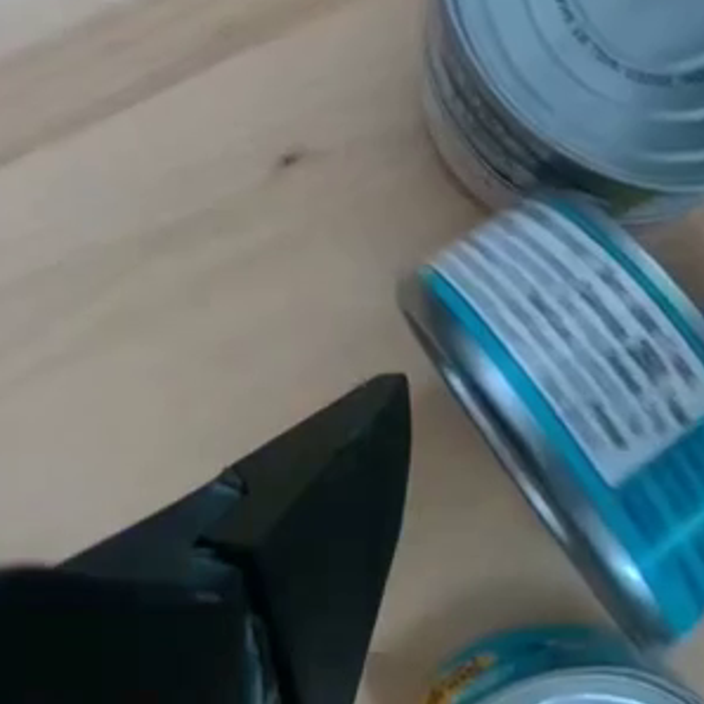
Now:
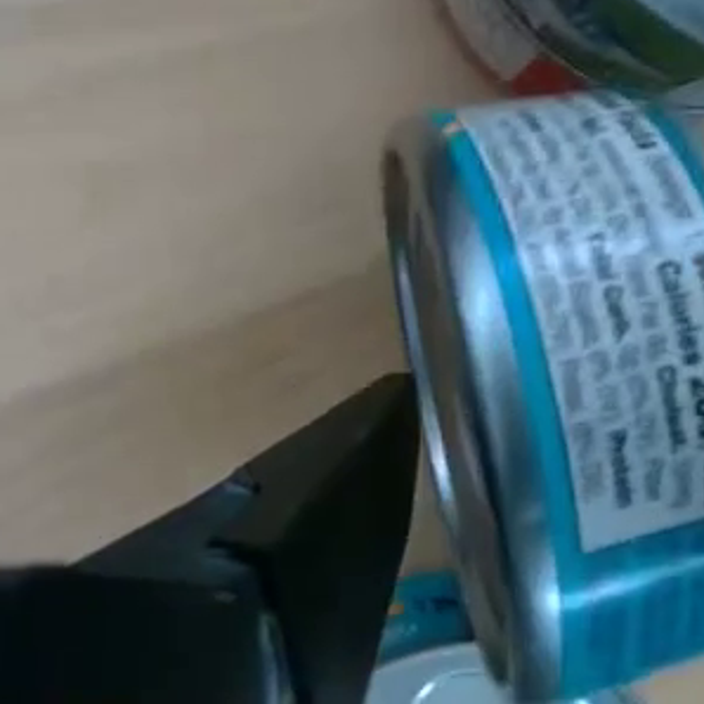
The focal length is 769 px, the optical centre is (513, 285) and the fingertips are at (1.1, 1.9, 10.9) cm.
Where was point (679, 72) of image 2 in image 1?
[627, 201]
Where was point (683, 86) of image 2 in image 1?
[632, 209]
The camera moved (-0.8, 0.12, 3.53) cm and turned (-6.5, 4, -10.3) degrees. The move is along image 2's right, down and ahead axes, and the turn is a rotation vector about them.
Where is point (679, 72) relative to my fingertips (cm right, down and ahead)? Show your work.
In image 1: (627, 201)
Lens distortion: small
Corrected for the turn = (627, 201) rotated by (6.5, -4, 10.3) degrees = (595, 130)
Shift in x = 595 - 679 = -84 px
Pixels from centre = 595 - 513 = 82 px
Depth = (focal length * move right - pixels from centre * move ahead) / shift = (769 * (-0.8) - 82 * 3.53) / (-84) = (-615.2 - 289.46) / (-84) = -904.66 / (-84) = 10.8 cm
Right of the camera = (x - centre x) * depth / focal length = (679 - 513) * 10.8 / 769 = 2.3 cm
Down from the camera = (y - centre y) * depth / focal length = (72 - 285) * 10.8 / 769 = -3.0 cm
From the fingertips = (right, down, depth) - fingertips = (2.3, -3.0, 10.8) - (1.1, 1.9, 10.9) = (1.2, -4.9, -0.1) cm
If I closed now, would that point be between the fingertips? no
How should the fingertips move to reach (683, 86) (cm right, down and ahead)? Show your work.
In image 1: (632, 209)
Lens distortion: small
Corrected for the turn = (632, 209) rotated by (6.5, -4, 10.3) degrees = (599, 139)
Shift in x = 599 - 683 = -84 px
Pixels from centre = 599 - 513 = 86 px
Depth = (focal length * move right - pixels from centre * move ahead) / shift = (769 * (-0.8) - 86 * 3.53) / (-84) = (-615.2 - 303.58) / (-84) = -918.78 / (-84) = 10.9 cm
Right of the camera = (x - centre x) * depth / focal length = (683 - 513) * 10.9 / 769 = 2.4 cm
Down from the camera = (y - centre y) * depth / focal length = (86 - 285) * 10.9 / 769 = -2.8 cm
From the fingertips = (right, down, depth) - fingertips = (2.4, -2.8, 10.9) - (1.1, 1.9, 10.9) = (1.3, -4.7, 0.0) cm
If I closed now, would that point be between the fingertips? no
